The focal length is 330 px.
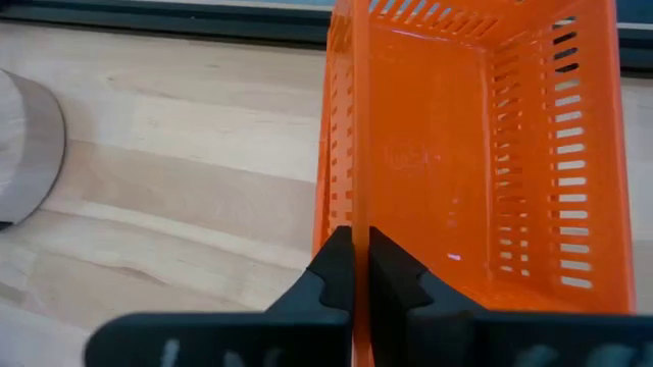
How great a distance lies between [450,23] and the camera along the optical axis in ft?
0.580

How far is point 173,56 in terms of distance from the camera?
27.4 centimetres

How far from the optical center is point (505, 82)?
18.1 cm

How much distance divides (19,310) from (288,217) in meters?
0.241

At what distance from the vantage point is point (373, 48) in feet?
0.578

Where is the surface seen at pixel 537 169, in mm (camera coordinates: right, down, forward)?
(104, -7, 162)

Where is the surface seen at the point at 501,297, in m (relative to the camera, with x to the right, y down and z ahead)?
(0.081, 0.053, 0.153)

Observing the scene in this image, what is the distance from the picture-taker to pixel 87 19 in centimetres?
28.5

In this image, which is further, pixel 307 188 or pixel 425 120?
pixel 307 188

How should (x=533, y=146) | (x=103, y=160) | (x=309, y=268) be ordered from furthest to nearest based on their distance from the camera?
(x=103, y=160) → (x=533, y=146) → (x=309, y=268)

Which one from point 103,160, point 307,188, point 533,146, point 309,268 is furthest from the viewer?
point 103,160

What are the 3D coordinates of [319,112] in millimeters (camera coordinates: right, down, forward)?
(-4, -52, 243)

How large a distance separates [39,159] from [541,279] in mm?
357

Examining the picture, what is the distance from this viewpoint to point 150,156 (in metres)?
0.265

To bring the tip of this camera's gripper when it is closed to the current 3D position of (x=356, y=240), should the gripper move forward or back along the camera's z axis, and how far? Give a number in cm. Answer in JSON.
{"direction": "back", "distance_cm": 2.0}

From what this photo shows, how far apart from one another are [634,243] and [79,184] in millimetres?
399

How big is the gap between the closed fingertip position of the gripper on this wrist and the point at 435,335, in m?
0.058

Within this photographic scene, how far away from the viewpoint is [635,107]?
205 millimetres

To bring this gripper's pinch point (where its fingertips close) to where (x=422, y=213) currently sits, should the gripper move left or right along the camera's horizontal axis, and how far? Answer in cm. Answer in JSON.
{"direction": "right", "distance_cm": 4.0}

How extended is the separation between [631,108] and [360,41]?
0.677ft

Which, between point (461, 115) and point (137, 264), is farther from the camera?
point (137, 264)

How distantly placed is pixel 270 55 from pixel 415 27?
0.120 m

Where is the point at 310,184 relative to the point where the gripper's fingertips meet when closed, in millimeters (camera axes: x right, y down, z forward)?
(-21, -18, 127)

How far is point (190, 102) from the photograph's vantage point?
0.265 metres

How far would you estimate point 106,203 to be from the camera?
268 mm

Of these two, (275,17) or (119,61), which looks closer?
(275,17)

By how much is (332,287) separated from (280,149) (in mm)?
190
